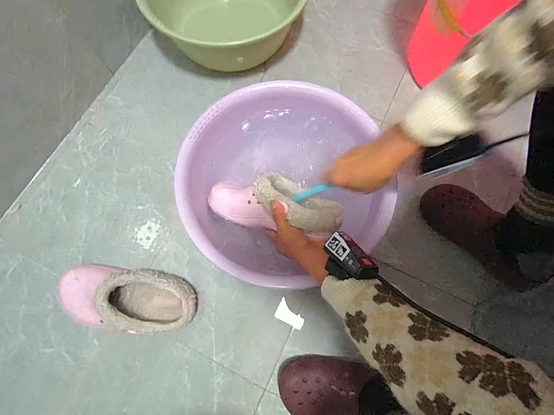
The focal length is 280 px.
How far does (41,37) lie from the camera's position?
0.501 meters

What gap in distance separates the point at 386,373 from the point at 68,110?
73.2 cm

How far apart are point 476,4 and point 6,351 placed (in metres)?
0.988

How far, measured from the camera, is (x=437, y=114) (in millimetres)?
298

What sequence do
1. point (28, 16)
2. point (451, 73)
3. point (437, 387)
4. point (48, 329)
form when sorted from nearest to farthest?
point (437, 387) < point (451, 73) < point (28, 16) < point (48, 329)

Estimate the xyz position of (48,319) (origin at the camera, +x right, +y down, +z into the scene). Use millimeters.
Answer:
(-424, 208, 527)

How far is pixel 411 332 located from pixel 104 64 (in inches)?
29.52

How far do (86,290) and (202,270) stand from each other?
197 millimetres

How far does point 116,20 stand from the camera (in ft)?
1.981

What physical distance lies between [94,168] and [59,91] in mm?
161

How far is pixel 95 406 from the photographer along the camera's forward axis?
49.3 cm

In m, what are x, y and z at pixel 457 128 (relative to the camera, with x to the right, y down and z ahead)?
(0.187, -0.082, 0.296)

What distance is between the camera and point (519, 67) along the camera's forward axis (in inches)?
9.56

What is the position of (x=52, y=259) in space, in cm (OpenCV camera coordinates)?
(-44.0, 10.2, 55.7)

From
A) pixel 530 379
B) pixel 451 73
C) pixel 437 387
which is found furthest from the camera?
pixel 451 73

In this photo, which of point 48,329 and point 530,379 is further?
point 48,329

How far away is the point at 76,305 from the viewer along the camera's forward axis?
1.576ft

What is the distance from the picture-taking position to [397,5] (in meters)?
0.727

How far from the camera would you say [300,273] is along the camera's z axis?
0.472m

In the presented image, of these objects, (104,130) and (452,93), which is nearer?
(452,93)

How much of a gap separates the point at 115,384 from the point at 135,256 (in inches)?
8.85

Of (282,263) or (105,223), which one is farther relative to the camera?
(105,223)

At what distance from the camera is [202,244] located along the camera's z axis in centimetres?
43.6
